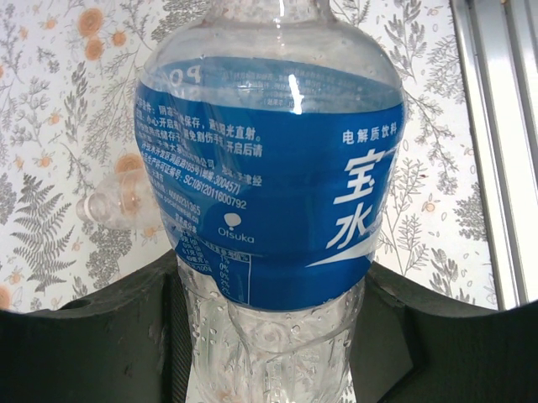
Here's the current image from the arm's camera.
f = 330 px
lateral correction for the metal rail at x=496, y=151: right
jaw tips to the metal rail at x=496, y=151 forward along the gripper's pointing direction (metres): 0.151
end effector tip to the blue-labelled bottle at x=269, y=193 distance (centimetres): 9.2
